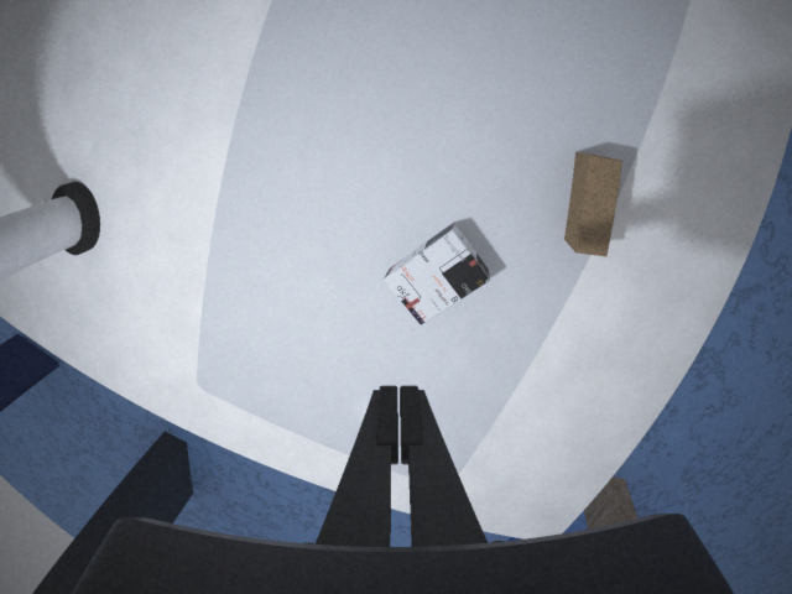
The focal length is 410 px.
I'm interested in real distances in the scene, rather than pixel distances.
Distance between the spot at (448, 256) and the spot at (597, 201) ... 121 mm
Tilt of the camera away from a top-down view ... 25°
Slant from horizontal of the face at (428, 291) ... 0°
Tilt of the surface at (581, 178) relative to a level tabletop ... 89°
